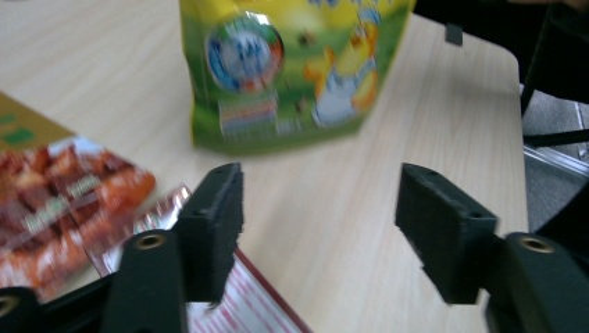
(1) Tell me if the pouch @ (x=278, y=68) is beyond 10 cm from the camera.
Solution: Yes
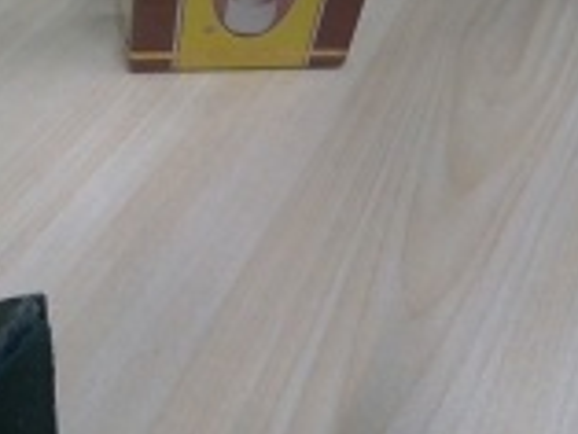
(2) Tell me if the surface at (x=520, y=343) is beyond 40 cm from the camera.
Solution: No
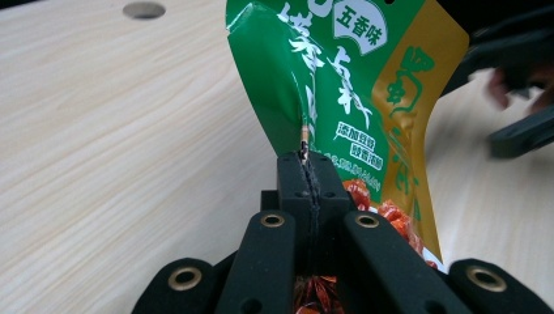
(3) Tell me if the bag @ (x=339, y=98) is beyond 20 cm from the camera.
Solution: No
